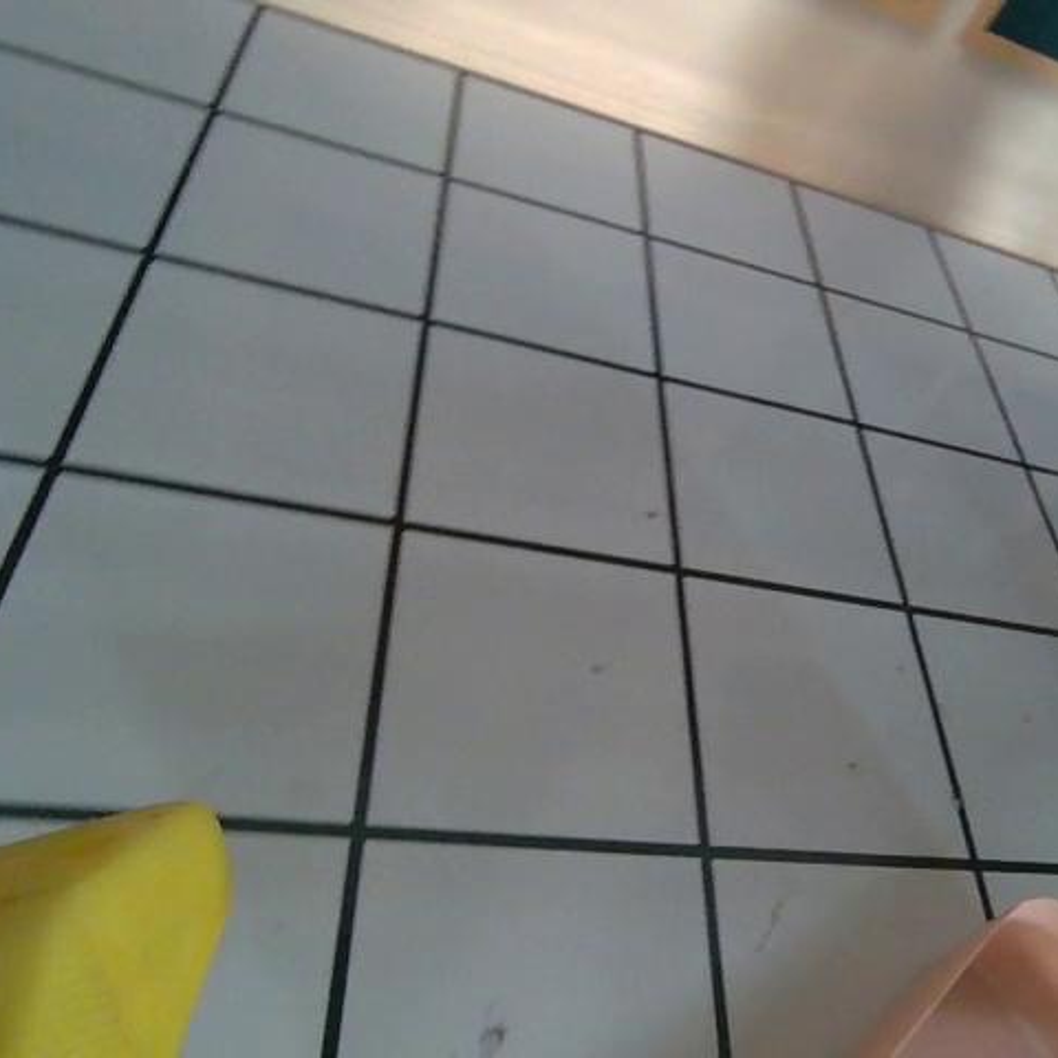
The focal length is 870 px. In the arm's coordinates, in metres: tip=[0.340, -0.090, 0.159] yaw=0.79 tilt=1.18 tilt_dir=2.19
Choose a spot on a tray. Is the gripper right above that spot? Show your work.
Tray: at (1023, 992)
Going straight down, the gripper lands: below the image
Gap right in the image ~ 0.177 m
Gap up in the image ~ 0.026 m
Image right, in the arm's axes = (cos(yaw), sin(yaw)) = (cos(0.79), sin(0.79)) = (0.704, 0.710)
Image up, in the arm's axes = (-sin(yaw), cos(yaw)) = (-0.710, 0.704)
Move = gap right * image right + gap up * image up = 0.177 * (0.704, 0.710) + 0.026 * (-0.710, 0.704) = (0.106, 0.144) m
Target = tip + move = (0.340, -0.090) + (0.106, 0.144) = (0.446, 0.054) m
Distance to move = sqrt(0.106**2 + 0.144**2) = 0.179 m
Lined up (within 0.02 m)? 0.179 >= 0.02, so no
